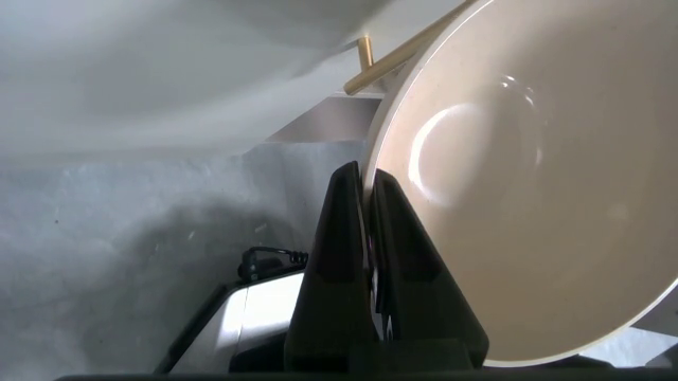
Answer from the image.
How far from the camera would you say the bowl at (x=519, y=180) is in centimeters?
20.1 cm
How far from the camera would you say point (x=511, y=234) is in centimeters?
20.3 cm
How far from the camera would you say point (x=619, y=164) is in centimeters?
18.4 cm
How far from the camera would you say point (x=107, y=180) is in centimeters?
64.7 cm
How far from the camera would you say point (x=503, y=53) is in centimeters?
16.5 cm
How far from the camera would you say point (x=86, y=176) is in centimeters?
63.2 cm
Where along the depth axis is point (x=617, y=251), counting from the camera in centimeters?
18.3 cm
